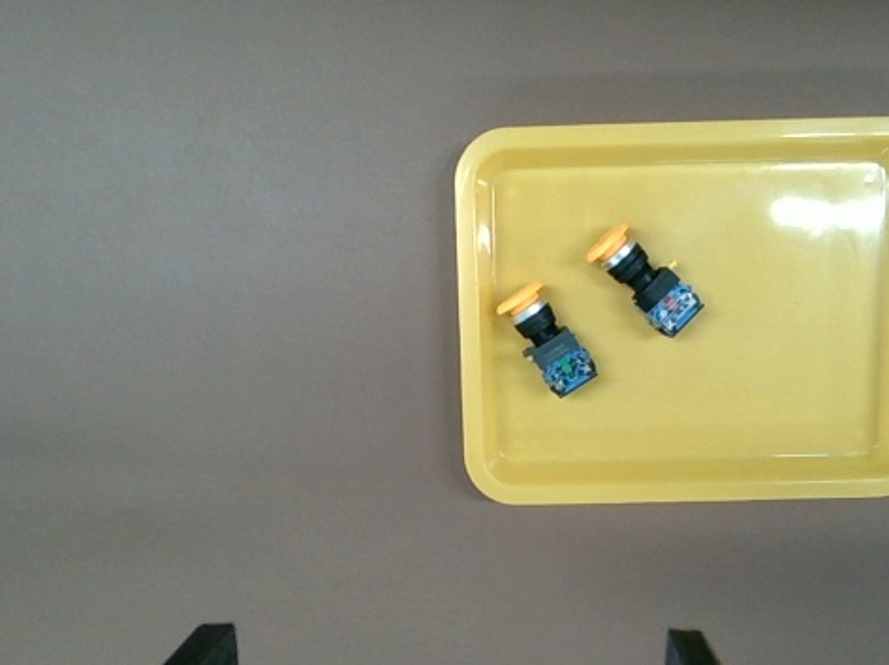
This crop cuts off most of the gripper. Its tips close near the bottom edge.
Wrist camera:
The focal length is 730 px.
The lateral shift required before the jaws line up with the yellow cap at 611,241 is 0.086m right.
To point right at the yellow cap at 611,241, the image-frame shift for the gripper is up.
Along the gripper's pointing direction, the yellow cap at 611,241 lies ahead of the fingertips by 0.351m.
